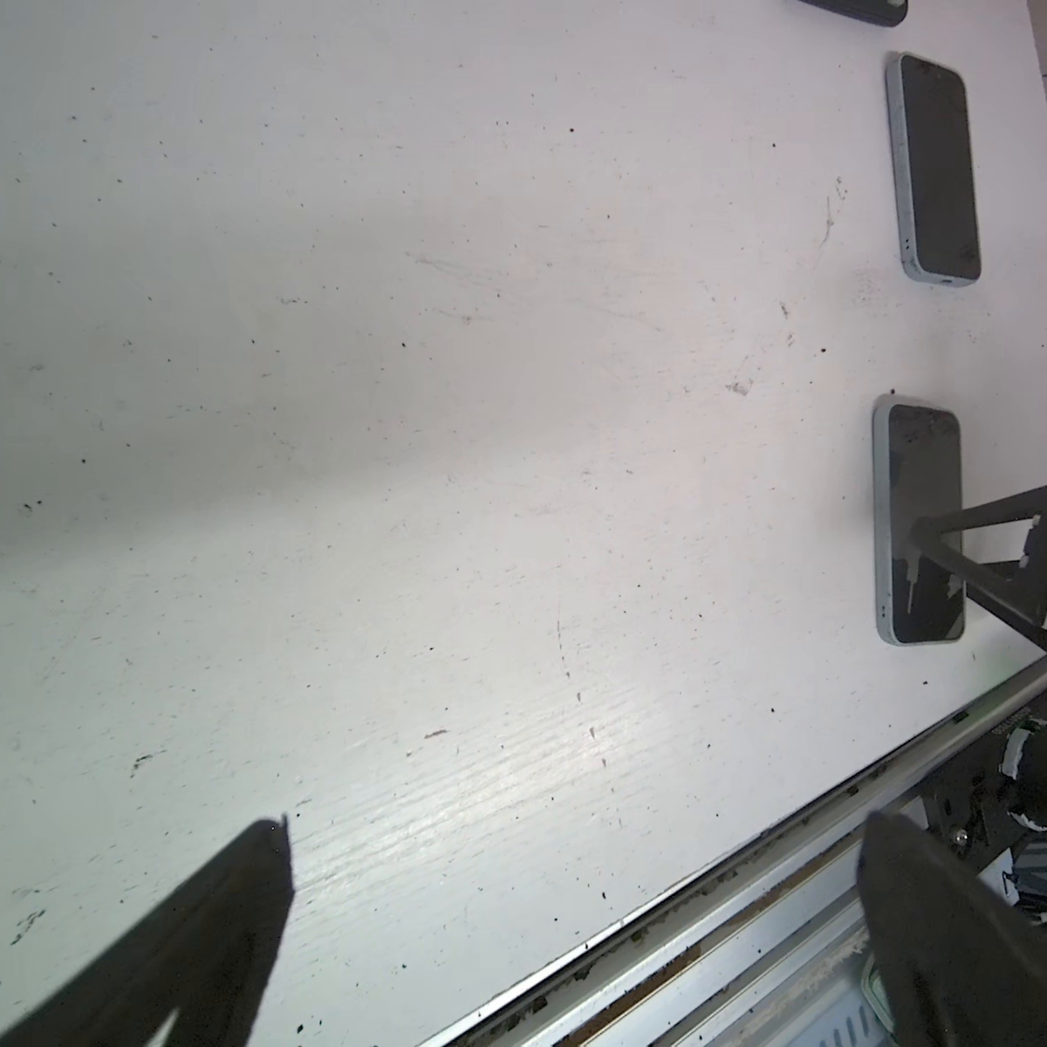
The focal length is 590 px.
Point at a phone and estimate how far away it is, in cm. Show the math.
Location: (926, 89)
Edges: (922, 59), (943, 284)
Size in the image = sqrt((943 - 922)^2 + (284 - 59)^2) = 226 px
Actual size ≈ 15.4 cm
Depth = focal length * actual size / size in the image = 590 * 15.4 / 226 = 40.2 cm
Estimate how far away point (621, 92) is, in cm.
32.7
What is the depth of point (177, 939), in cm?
7.0
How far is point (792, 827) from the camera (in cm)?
34.5
